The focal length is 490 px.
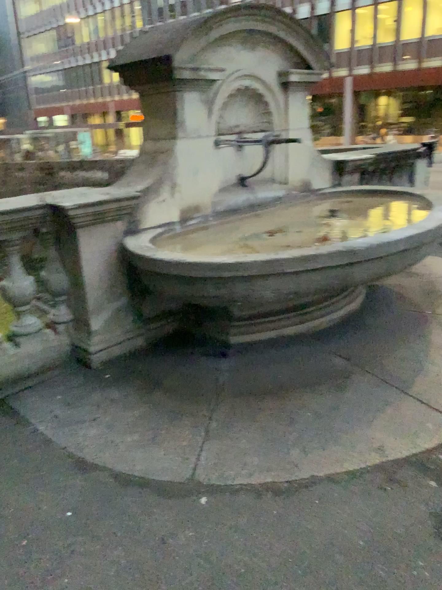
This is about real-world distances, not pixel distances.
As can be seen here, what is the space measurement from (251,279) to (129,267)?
102 centimetres

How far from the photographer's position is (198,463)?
2.22m

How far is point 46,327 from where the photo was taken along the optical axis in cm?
311

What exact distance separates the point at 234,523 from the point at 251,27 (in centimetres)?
324

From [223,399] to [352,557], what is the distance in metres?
1.15

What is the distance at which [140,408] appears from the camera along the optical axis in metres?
2.67

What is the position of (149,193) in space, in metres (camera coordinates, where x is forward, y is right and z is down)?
(3.24, -0.46, -0.63)

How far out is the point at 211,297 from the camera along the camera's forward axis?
273 centimetres

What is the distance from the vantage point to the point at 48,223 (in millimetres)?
2920

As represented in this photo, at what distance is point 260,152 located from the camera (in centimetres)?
411

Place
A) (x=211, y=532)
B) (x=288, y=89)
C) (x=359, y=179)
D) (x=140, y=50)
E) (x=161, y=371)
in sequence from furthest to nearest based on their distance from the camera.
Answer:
(x=359, y=179) → (x=288, y=89) → (x=140, y=50) → (x=161, y=371) → (x=211, y=532)

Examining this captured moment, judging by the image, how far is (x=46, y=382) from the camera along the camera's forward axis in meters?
2.99

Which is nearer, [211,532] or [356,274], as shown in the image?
[211,532]

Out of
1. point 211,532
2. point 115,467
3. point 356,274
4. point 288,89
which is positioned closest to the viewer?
point 211,532

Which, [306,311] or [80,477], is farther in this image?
[306,311]

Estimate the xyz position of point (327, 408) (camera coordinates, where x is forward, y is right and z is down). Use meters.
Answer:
(2.59, 0.56, 0.63)

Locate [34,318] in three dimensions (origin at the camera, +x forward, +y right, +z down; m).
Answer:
(3.06, -1.16, 0.18)

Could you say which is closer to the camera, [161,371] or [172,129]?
[161,371]

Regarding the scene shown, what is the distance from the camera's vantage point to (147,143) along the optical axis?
3.53 metres

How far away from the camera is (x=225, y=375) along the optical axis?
9.75 feet

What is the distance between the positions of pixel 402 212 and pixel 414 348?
1.60m

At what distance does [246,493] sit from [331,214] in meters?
3.17

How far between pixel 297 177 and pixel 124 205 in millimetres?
1866
